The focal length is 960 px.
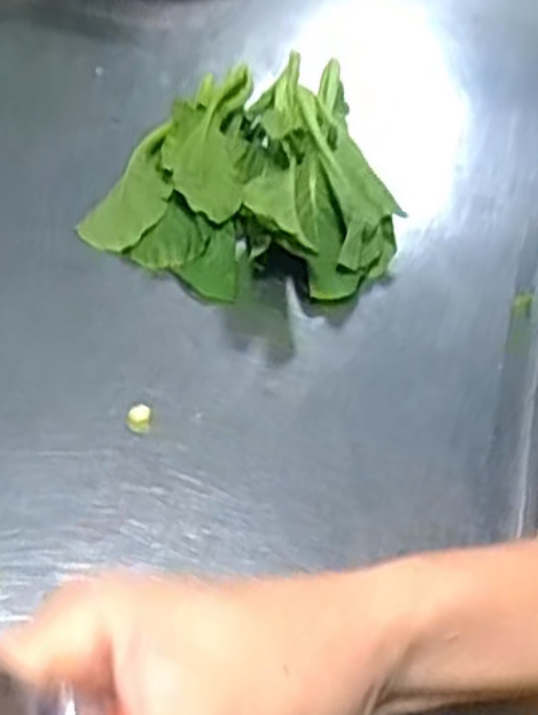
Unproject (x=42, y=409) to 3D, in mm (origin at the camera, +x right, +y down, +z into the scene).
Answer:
(-155, 36, 648)

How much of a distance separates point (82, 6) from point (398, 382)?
2.507 feet

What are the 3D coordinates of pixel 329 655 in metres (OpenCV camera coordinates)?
(0.013, 0.065, 0.202)

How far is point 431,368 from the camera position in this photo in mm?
733

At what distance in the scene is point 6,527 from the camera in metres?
0.564

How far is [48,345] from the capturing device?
2.280ft

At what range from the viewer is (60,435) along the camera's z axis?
0.631m

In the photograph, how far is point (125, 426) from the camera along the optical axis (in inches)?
25.26

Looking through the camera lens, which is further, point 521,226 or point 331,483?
point 521,226

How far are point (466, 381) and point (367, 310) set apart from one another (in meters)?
0.097

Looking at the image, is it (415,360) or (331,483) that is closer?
(331,483)

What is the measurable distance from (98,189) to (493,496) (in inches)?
16.52

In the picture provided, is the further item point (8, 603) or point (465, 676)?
point (8, 603)

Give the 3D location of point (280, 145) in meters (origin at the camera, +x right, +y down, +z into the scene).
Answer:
(0.007, -0.177, 0.875)

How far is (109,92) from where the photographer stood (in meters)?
0.970

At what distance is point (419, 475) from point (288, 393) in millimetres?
109

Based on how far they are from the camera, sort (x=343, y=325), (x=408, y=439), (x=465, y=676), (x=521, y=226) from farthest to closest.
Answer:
(x=521, y=226), (x=343, y=325), (x=408, y=439), (x=465, y=676)

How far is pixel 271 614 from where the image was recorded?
0.682 ft

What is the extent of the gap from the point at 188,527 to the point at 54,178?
0.406 meters

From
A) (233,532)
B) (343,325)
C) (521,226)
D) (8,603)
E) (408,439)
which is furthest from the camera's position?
(521,226)

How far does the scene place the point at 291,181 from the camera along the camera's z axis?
0.852 m

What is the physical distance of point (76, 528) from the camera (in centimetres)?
56.7

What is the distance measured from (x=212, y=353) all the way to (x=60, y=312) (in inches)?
4.66
